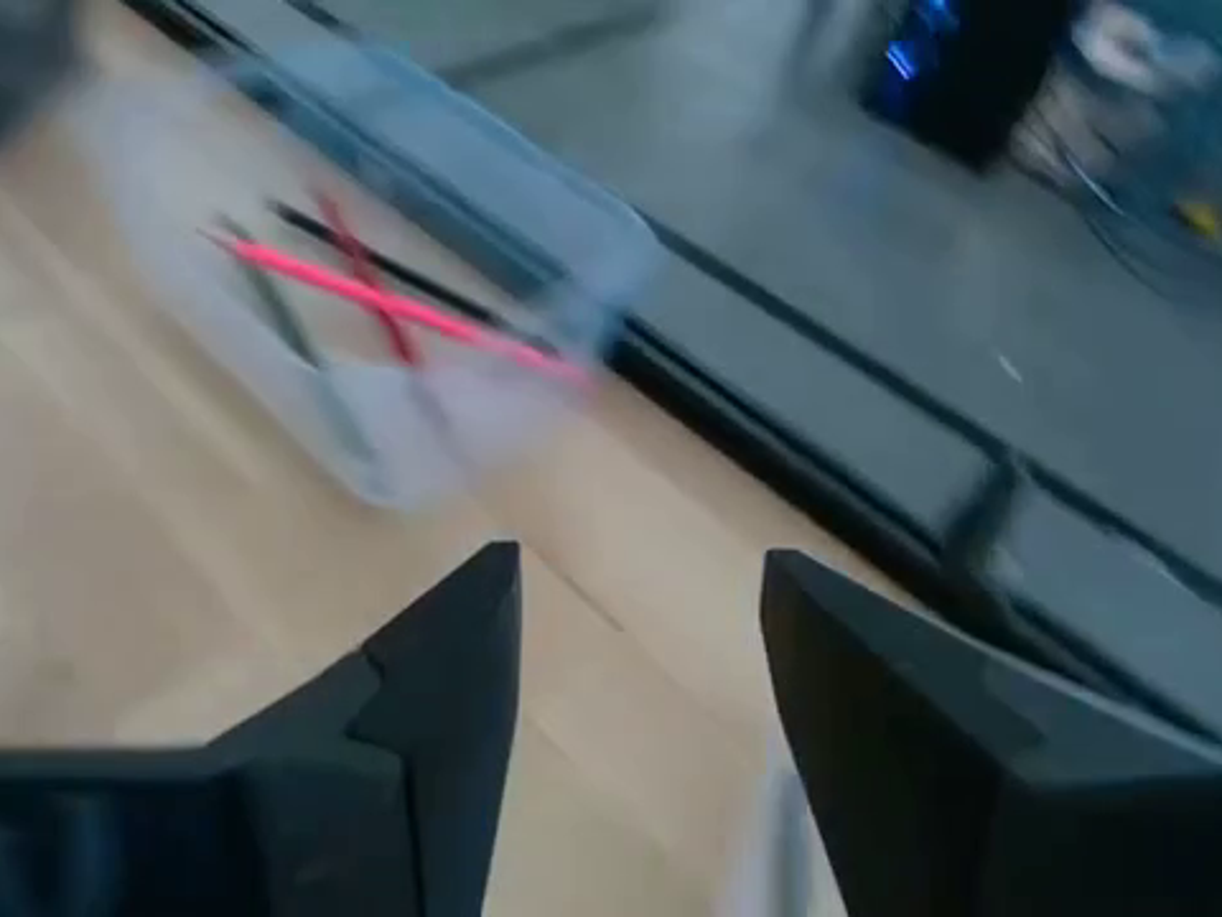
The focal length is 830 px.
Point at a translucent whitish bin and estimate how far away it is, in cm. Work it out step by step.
Position in the image: (436, 174)
Opposite edges: (220, 362), (471, 106)
Size in pixels = √((471 − 220)² + (362 − 106)²) = 359 px
Real size ≈ 15.9 cm
Distance from the camera = focal length × real size / size in pixels = 830 × 15.9 / 359 = 36.8 cm
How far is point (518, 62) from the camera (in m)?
2.17
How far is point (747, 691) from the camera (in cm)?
29.3
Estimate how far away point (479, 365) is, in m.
0.37
